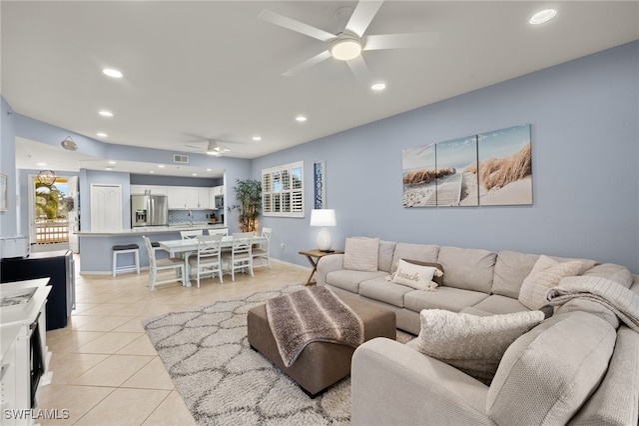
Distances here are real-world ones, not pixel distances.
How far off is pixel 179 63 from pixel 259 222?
5.10 meters

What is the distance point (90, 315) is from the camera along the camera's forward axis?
346 centimetres

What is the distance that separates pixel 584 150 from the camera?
8.43 feet

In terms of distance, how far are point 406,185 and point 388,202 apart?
1.36 feet

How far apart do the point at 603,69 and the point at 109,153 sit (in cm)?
762

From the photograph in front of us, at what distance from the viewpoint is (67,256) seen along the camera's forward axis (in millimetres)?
3275

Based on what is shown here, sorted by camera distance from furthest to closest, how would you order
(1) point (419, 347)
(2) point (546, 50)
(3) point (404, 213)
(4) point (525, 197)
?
(3) point (404, 213) > (4) point (525, 197) > (2) point (546, 50) > (1) point (419, 347)

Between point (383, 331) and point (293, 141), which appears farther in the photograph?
point (293, 141)

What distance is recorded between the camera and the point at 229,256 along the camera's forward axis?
17.3ft

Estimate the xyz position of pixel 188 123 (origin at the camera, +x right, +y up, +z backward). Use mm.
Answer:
(-2104, 1432, -4371)

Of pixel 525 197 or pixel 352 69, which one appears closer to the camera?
pixel 352 69

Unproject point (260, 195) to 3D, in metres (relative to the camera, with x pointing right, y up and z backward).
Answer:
(-1.58, 0.46, -7.24)

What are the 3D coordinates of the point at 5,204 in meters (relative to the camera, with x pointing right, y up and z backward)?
(-3.81, 0.10, -3.31)

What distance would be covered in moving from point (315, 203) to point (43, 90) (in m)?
4.11

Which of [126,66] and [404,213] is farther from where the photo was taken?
[404,213]

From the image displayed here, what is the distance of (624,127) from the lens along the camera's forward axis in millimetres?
2369

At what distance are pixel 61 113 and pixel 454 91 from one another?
528 cm

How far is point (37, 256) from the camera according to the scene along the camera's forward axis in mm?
3123

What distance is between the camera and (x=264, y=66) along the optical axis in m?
2.67

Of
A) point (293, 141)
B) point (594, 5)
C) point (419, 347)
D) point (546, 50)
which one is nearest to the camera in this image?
point (419, 347)

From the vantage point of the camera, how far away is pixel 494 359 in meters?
1.16

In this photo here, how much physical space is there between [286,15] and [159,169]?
6.52 metres

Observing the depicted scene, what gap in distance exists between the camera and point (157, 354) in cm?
252
